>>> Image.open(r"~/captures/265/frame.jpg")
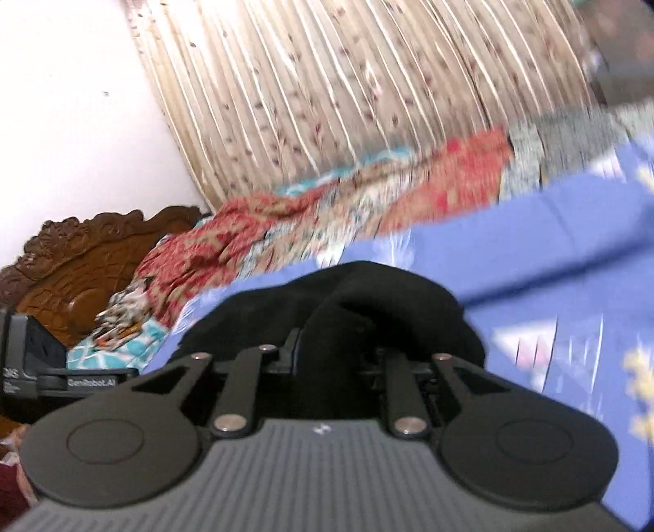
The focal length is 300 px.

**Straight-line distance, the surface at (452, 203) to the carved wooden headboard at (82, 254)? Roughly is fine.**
Roughly 122 cm

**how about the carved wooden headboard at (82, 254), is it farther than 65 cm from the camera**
Yes

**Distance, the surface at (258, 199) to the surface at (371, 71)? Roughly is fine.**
Roughly 68 cm

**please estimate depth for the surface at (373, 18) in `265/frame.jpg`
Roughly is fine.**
Roughly 81 cm

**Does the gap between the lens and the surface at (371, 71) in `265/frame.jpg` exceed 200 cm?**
No

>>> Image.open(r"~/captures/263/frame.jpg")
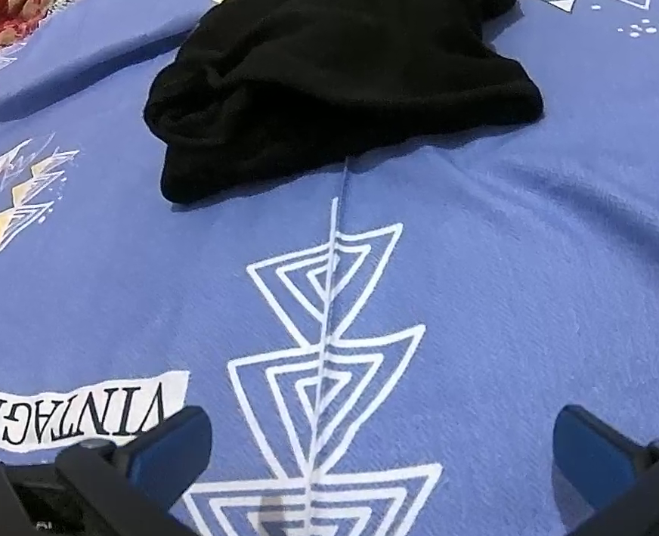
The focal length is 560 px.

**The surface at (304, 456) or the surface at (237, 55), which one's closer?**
The surface at (304, 456)

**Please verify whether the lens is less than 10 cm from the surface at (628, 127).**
No

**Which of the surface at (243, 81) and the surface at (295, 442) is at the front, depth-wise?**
The surface at (295, 442)

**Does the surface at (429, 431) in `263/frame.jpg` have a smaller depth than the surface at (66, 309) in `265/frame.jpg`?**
Yes

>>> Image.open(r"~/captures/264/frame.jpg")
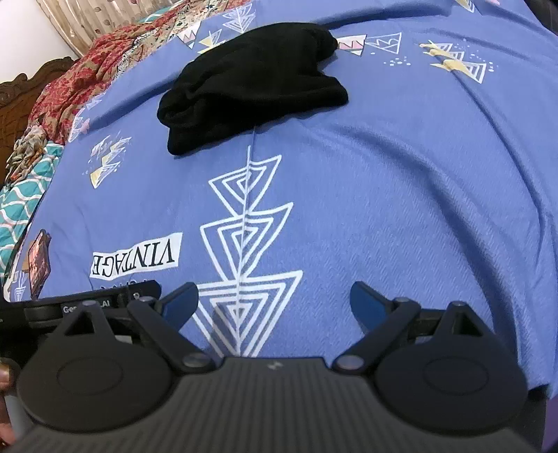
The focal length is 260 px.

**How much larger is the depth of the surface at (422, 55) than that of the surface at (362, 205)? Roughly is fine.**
Roughly 7 cm

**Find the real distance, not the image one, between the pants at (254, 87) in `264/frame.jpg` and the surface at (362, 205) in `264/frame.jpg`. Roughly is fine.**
Roughly 16 cm

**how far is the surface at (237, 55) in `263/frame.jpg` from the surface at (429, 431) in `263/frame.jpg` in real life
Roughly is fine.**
Roughly 23 cm

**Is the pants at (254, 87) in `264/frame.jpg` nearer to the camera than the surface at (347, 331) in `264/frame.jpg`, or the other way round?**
The surface at (347, 331) in `264/frame.jpg`

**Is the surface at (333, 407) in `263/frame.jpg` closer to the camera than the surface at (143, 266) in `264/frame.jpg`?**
Yes

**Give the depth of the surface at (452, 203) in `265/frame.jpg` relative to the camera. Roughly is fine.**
Roughly 48 cm

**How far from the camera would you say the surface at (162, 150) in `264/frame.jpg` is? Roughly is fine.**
Roughly 34 cm

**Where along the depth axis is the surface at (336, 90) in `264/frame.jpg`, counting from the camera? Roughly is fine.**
Roughly 22 cm

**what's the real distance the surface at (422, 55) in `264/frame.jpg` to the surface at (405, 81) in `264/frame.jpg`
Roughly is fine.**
Roughly 8 cm

